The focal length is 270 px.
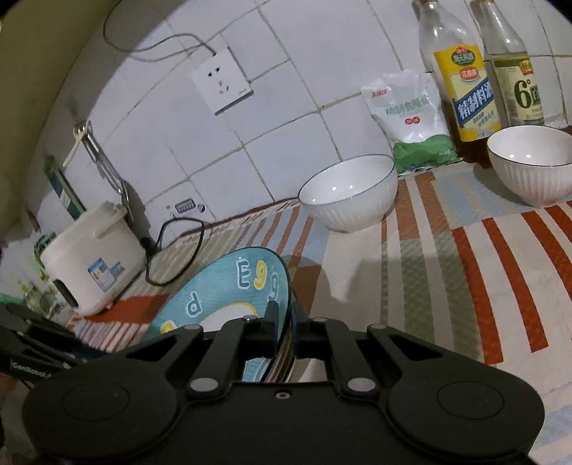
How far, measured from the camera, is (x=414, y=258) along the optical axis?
0.22m

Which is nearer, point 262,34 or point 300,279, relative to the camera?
point 300,279

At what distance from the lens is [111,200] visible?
2.088 ft

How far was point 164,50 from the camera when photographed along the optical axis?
0.35m

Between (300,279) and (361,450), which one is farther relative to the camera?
(300,279)

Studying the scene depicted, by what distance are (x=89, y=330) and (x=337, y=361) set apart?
65.3 centimetres

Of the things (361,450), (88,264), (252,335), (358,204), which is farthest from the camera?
(88,264)

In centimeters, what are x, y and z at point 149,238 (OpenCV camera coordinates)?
(-37.7, -2.6, 68.7)

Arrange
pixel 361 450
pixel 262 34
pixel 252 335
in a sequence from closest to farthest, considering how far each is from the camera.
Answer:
pixel 361 450 → pixel 252 335 → pixel 262 34

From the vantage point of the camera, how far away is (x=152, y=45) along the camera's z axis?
348 mm

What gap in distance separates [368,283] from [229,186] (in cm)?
37.1

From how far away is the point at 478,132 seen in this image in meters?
0.26

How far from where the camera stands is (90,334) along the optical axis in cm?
46.3

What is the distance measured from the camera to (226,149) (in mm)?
463

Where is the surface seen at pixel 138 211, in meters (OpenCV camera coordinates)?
(-0.385, -0.098, 0.634)

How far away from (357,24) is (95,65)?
1.831ft

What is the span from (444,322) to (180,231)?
1.992 ft

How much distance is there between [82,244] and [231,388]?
1.948 ft

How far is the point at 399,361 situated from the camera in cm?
6.1

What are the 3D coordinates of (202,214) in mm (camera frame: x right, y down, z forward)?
(-182, -75, 579)

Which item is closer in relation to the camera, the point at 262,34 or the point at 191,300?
the point at 191,300

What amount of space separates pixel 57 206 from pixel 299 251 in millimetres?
1007

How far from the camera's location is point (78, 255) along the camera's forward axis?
1.490ft
